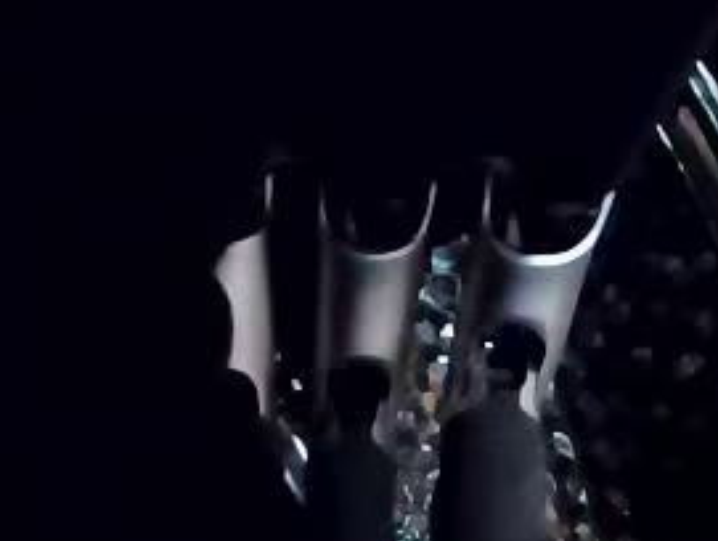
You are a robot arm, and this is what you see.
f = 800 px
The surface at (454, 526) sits 9.2 cm from the camera.
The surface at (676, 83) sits 6.6 cm from the camera.
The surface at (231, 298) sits 7.4 cm from the camera.
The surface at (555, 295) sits 8.7 cm from the camera.
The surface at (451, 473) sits 9.1 cm from the camera.
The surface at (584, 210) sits 8.2 cm from the camera.
